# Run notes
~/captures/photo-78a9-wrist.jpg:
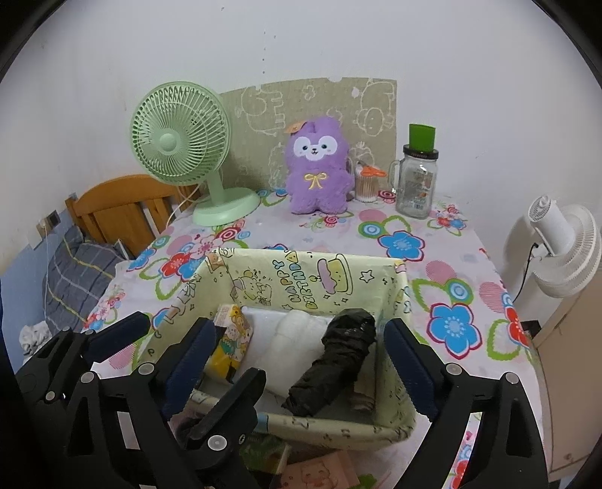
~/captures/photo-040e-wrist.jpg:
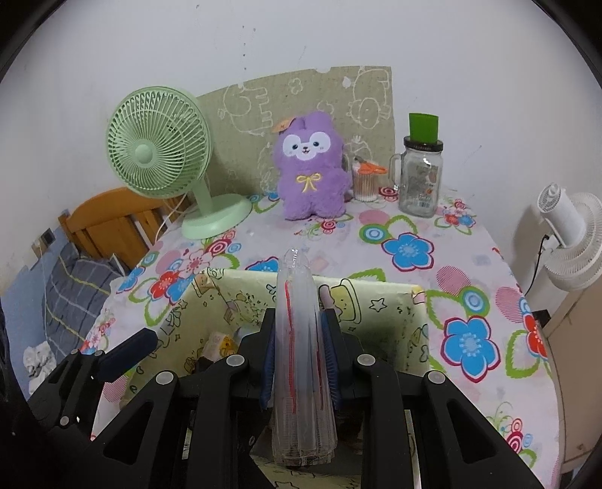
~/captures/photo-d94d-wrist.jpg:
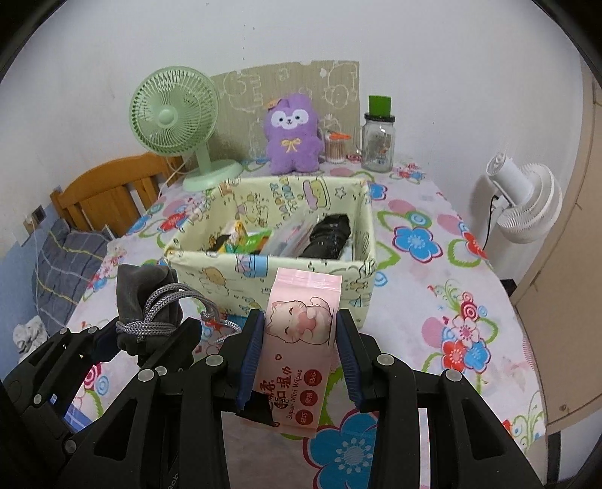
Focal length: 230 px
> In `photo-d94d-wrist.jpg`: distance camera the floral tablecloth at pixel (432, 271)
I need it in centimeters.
27.9 cm
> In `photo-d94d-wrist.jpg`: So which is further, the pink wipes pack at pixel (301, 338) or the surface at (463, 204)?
The surface at (463, 204)
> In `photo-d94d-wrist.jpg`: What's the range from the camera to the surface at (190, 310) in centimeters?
26.9 cm
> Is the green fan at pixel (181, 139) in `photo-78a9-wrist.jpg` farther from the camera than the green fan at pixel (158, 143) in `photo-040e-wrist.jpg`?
Yes
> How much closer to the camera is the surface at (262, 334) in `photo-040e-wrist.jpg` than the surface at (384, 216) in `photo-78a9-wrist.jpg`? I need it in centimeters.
34.9 cm
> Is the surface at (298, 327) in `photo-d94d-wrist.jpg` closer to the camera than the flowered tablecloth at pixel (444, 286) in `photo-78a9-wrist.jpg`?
Yes
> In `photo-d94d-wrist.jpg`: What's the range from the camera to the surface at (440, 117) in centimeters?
50.1 cm
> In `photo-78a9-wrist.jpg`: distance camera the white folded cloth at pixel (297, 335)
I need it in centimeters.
22.1 cm
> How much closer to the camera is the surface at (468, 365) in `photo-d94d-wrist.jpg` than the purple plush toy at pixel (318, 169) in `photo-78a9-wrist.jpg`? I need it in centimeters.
26.0 cm
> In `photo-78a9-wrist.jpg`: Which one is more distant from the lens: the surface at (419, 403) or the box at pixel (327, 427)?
The box at pixel (327, 427)
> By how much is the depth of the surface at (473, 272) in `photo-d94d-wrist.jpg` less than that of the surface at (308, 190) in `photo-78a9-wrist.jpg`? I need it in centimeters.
18.4 cm
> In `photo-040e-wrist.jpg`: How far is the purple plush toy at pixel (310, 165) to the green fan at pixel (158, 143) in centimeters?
26.7 cm
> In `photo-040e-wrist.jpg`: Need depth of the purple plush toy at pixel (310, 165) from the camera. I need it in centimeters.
39.4 cm
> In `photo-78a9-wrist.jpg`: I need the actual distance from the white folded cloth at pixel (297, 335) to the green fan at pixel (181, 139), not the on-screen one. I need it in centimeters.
36.9 cm
